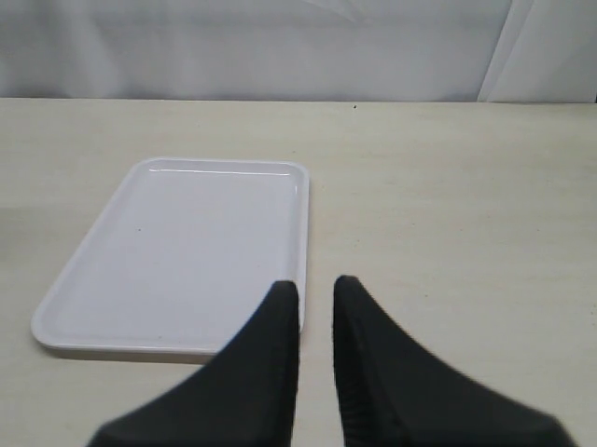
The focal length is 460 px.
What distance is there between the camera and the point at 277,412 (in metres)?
0.063

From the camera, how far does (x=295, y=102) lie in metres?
0.704

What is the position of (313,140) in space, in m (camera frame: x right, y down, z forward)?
(0.022, -0.085, 0.601)

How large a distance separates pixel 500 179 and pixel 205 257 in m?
0.342

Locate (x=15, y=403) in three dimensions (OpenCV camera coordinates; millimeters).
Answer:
(-181, 128, 297)

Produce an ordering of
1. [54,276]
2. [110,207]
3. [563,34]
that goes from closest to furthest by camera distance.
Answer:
1. [54,276]
2. [110,207]
3. [563,34]

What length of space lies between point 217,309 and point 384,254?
0.155 m

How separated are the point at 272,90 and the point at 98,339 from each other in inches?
18.79

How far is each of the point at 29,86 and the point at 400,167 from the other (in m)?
0.586

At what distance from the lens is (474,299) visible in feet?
1.227

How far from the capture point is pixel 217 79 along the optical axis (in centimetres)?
70.5

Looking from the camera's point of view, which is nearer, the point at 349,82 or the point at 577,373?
the point at 577,373

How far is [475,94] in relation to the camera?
0.704m

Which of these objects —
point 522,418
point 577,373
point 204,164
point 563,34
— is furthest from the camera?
point 563,34

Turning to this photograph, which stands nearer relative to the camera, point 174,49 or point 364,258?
point 364,258

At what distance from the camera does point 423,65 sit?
26.72 inches

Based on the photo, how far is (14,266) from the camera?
397mm

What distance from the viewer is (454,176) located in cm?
52.9

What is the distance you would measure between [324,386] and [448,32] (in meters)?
0.534

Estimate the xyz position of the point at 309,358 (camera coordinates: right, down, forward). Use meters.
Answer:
(0.009, 0.110, 0.329)

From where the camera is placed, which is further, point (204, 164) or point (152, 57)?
point (152, 57)

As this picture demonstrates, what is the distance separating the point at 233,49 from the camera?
2.219 ft

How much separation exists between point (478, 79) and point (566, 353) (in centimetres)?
46.8
